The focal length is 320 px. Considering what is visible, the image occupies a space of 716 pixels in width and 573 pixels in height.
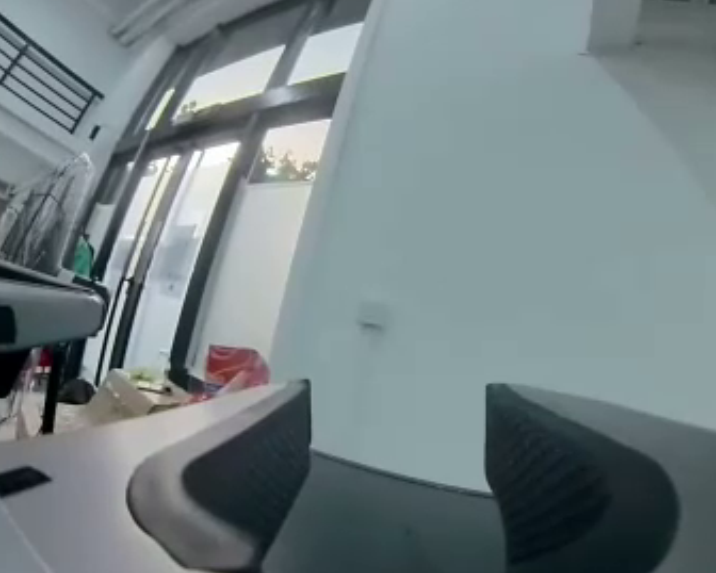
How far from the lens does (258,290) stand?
1834 mm

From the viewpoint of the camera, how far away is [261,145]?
218.8cm

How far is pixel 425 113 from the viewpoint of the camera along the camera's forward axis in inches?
48.15

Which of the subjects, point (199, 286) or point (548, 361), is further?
point (199, 286)

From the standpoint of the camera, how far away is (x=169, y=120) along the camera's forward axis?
9.573 feet

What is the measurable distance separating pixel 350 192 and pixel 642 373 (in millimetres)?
1214

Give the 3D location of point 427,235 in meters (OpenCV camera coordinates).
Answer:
(0.246, -0.178, 1.110)

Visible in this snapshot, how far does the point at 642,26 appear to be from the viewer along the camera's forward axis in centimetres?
75.8

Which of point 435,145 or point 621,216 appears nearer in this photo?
point 621,216

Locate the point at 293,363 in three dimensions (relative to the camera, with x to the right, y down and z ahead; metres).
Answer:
(-0.246, 0.294, 1.229)

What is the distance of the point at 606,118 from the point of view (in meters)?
0.882

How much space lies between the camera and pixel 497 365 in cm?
92.9

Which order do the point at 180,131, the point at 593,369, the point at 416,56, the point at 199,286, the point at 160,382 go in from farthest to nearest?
the point at 180,131 → the point at 199,286 → the point at 160,382 → the point at 416,56 → the point at 593,369

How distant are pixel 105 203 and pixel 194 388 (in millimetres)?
2943

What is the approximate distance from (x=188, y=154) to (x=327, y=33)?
165.6cm

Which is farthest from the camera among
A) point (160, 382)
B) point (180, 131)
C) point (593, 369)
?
point (180, 131)

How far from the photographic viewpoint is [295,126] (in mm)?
2083

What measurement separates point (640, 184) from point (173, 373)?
2538 mm

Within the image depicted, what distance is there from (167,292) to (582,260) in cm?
249.1

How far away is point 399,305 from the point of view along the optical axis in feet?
3.620

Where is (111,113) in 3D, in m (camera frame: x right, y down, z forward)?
(-3.417, -2.168, 3.408)

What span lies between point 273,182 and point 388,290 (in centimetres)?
130.9

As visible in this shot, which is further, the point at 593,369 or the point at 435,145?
the point at 435,145
